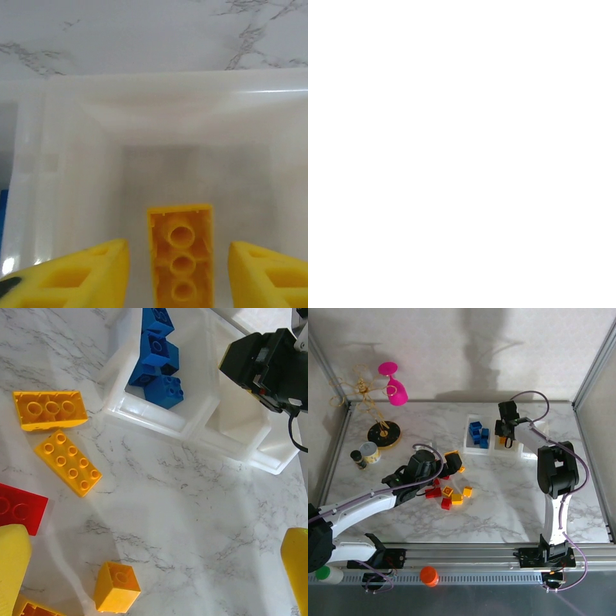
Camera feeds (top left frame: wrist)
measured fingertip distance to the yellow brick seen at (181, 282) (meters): 0.020
